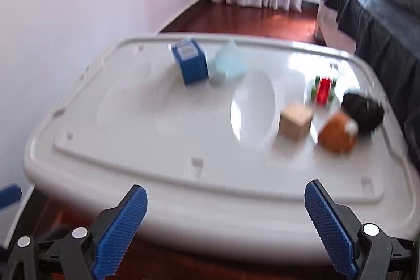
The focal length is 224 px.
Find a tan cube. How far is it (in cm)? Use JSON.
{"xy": [296, 122], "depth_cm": 28.1}
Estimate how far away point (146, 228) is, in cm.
21.4
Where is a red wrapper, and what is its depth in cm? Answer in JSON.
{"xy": [322, 89], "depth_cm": 35.4}
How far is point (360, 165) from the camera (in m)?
0.264
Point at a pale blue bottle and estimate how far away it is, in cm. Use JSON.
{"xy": [228, 64], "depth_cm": 37.8}
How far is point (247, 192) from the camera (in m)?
0.246
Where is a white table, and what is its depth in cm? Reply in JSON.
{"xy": [188, 201], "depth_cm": 23.8}
